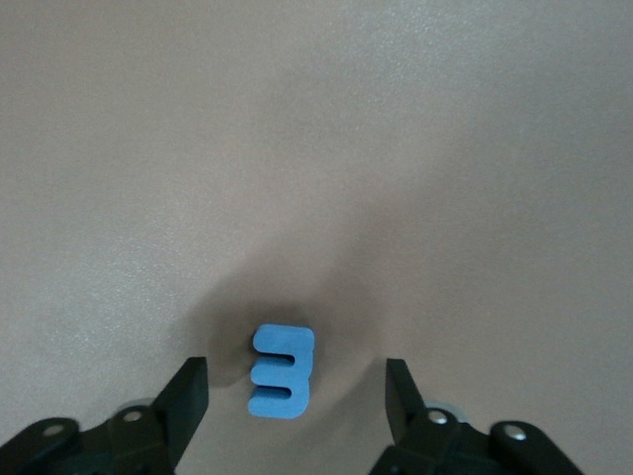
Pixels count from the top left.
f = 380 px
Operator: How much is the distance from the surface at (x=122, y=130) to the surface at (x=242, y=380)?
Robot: 11.1 centimetres
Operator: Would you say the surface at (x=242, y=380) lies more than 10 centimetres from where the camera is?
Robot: yes
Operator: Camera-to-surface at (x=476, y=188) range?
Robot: 15.2 centimetres
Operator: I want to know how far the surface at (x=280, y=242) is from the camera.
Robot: 15.3 centimetres
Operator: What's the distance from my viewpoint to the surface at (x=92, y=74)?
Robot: 14.2 centimetres
